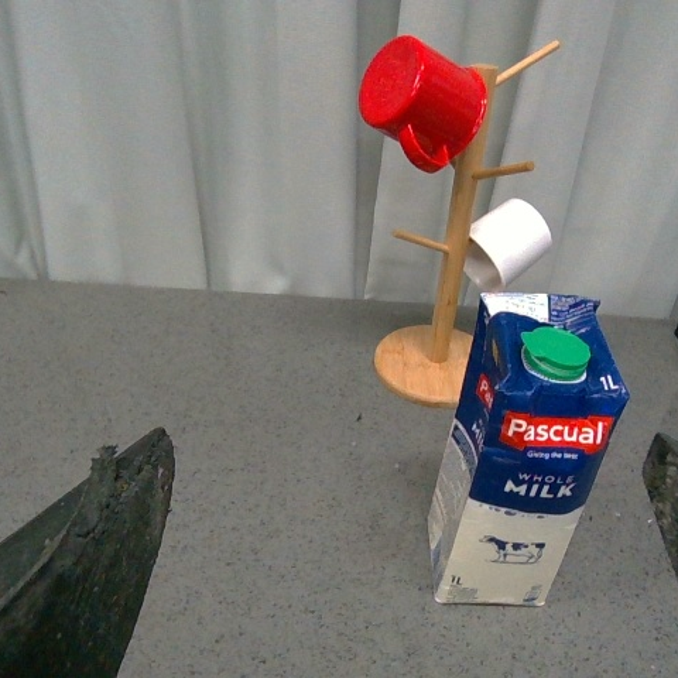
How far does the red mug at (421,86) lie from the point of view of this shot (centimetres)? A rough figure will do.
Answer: The red mug at (421,86) sits about 38 centimetres away.
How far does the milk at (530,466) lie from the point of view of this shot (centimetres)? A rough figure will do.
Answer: The milk at (530,466) sits about 28 centimetres away.
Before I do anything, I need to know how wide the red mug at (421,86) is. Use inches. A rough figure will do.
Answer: My estimate is 4 inches.
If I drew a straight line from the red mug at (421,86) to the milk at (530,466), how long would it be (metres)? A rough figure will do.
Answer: Roughly 0.26 metres.
